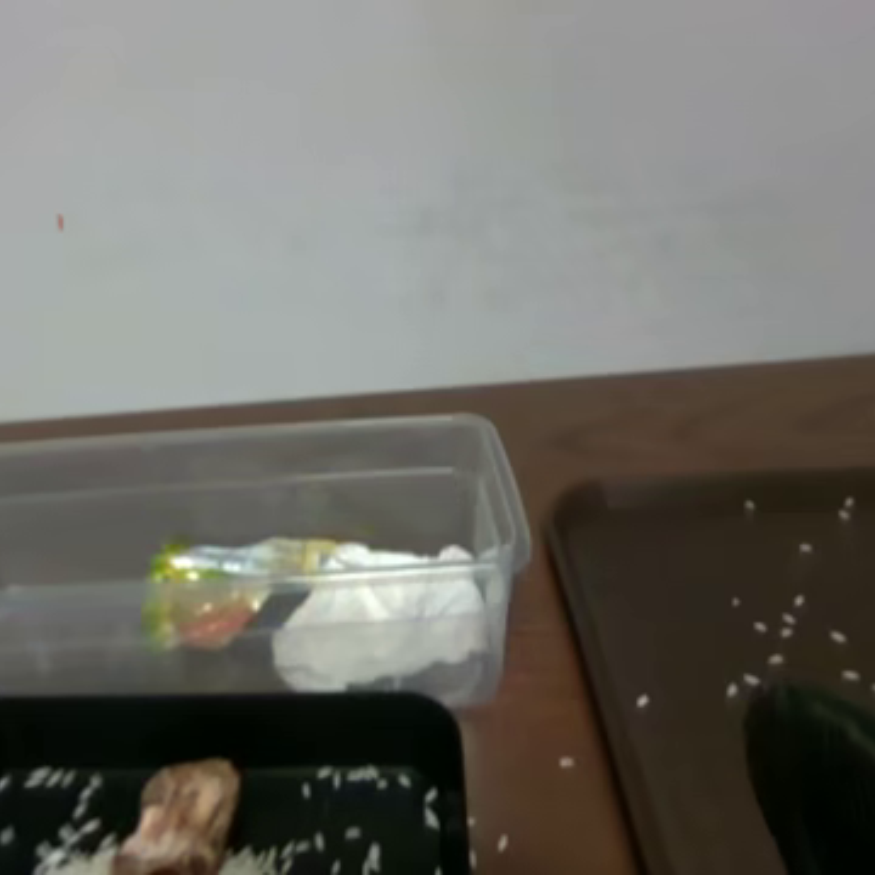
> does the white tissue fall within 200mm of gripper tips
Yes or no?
no
